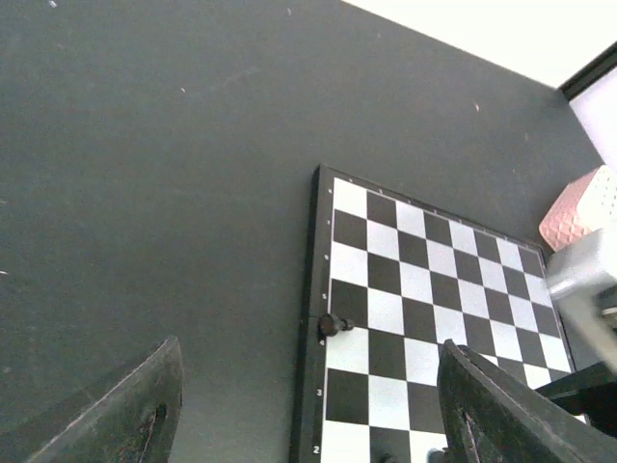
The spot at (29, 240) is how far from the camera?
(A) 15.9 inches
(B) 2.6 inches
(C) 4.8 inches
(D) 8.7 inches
D
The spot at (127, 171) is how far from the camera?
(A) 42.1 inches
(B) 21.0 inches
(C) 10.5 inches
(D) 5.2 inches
C
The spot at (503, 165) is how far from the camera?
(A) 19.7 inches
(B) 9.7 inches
A
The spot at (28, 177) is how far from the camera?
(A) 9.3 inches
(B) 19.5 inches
A
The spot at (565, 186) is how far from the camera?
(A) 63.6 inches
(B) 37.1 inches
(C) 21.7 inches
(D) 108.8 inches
C
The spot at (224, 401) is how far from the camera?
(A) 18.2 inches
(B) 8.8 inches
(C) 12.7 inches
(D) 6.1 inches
B
